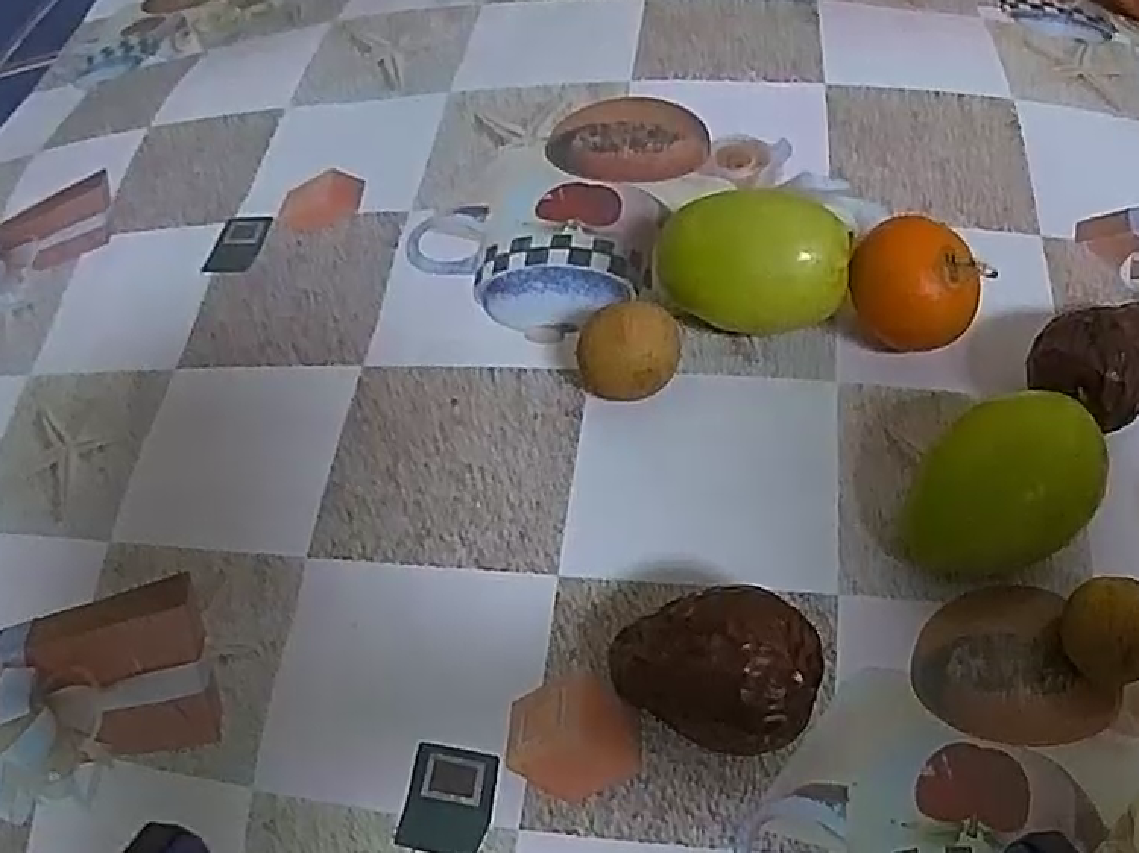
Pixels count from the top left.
> Which direction must the green apple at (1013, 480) be moved, horizontally, to be centred in the photograph?
left
> Across the image, toward the wrinkled dark brown fruit at (726, 665), which way does the green apple need to go? Left or right?
left
> Judging by the image, which way, down or up, should the wrinkled dark brown fruit at (726, 665) go to reach the green apple?
up
> Suppose the fingers open to 2 cm. Is the wrinkled dark brown fruit at (726, 665) too wide to slip between them? Yes or no?
yes
